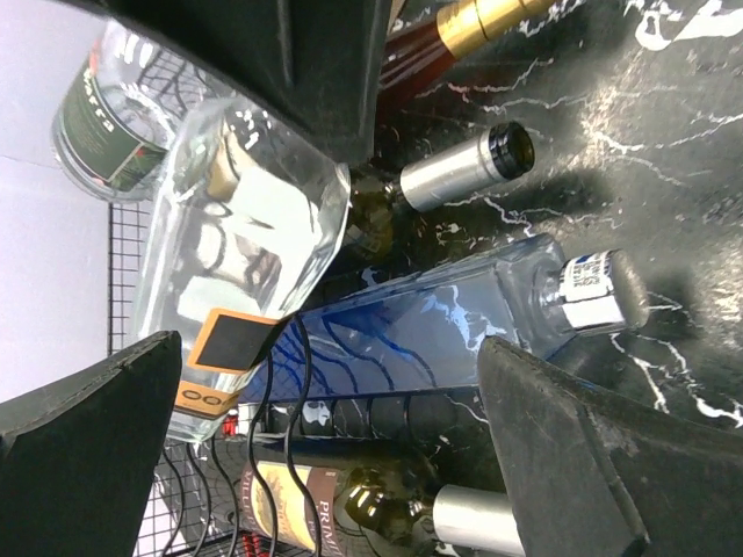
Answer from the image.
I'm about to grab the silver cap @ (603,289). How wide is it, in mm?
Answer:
Roughly 35 mm
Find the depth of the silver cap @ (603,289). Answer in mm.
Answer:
Roughly 193 mm
